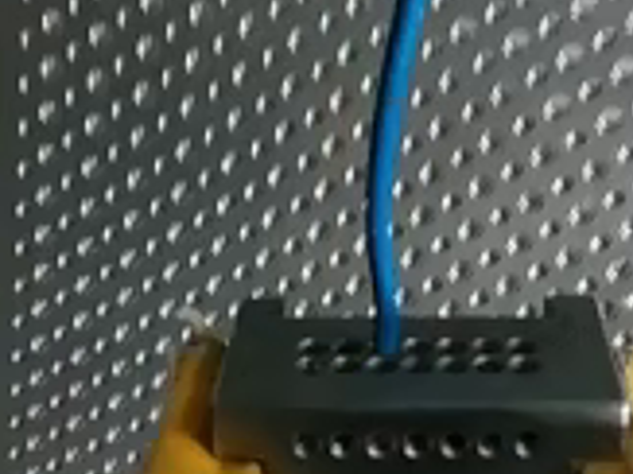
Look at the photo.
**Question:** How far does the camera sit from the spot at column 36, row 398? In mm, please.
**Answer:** roughly 569mm

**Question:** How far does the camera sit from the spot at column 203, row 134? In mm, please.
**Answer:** roughly 475mm

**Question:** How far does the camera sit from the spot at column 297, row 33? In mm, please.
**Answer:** roughly 444mm

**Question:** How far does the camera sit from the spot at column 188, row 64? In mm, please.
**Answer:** roughly 462mm

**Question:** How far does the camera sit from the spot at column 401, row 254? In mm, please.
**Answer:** roughly 473mm

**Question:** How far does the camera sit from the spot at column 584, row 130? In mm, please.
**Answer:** roughly 426mm

